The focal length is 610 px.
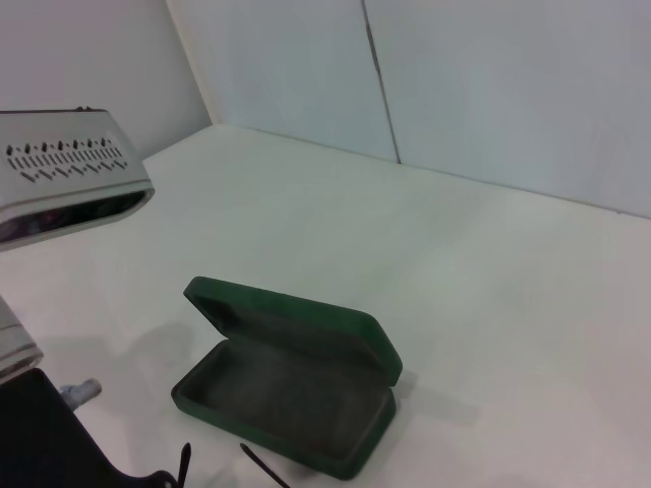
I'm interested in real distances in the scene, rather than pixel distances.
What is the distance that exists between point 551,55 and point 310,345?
0.292 meters

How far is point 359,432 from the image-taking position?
1.285ft

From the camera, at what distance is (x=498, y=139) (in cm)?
57.3

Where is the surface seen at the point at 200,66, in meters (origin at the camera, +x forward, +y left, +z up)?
(0.940, 0.200, 0.273)

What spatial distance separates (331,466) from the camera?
1.230 ft

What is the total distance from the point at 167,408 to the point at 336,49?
421 millimetres

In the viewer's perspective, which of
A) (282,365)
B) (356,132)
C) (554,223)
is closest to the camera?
(282,365)

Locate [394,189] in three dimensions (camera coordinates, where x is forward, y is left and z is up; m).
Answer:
(0.667, -0.067, 0.062)

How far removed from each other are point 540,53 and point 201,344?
364mm

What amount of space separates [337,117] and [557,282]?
1.210 feet

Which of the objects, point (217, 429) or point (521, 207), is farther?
point (521, 207)

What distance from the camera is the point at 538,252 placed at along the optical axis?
51.2 centimetres

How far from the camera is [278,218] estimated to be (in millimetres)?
682

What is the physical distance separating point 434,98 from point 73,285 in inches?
16.70

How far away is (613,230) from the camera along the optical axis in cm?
50.9

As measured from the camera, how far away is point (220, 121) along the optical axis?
998mm

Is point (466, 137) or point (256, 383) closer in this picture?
point (256, 383)

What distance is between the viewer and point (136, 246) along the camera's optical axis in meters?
0.703

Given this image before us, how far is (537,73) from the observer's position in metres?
0.503

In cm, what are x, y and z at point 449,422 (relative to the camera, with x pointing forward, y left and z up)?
(39.5, -7.5, -11.3)

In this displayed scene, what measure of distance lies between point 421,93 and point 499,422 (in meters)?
0.349

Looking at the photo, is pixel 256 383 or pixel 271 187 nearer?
pixel 256 383

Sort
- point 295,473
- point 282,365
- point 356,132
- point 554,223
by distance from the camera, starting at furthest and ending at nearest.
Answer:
point 356,132 → point 554,223 → point 282,365 → point 295,473
